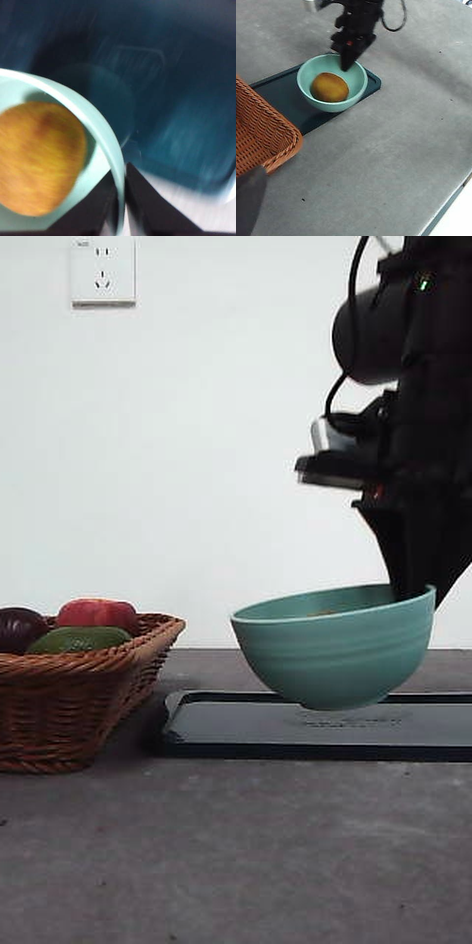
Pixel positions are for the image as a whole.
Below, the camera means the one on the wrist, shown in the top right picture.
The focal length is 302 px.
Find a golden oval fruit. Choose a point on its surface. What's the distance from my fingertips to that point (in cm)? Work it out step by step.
Where the fingertips would meet: pixel (382, 172), depth ≈ 12.3 cm
Golden oval fruit: pixel (328, 87), depth ≈ 56.7 cm
Ahead = object depth − fingertip depth = 56.7 − 12.3 = 44.4 cm
Right of the fingertips ≈ -9.6 cm
Down from the fingertips ≈ -5.4 cm
Straight-line distance = √(ahead² + right² + down²) = √(44.4² + (-9.6)² + (-5.4)²) = 45.7 cm
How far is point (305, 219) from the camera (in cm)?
42.6
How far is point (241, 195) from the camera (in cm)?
10.4
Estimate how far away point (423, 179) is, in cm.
51.0
